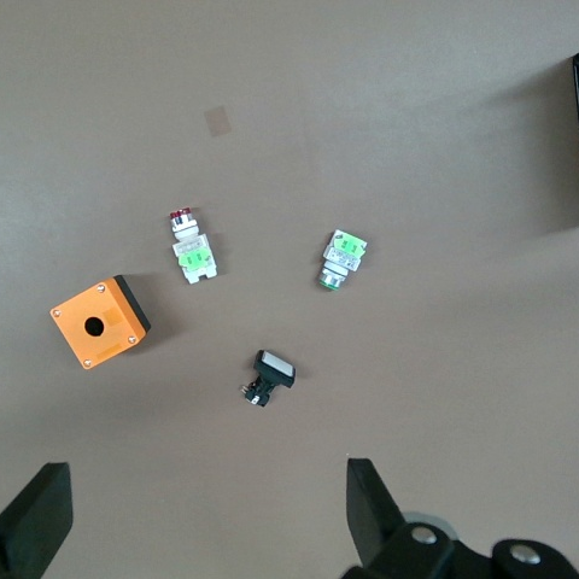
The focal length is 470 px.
Relative to where the gripper currently aims, the orange box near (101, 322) lies 14.3 centimeters to the left and 0.1 centimeters up.
The gripper's remaining advance to be level with the orange box is 34.7 centimeters.
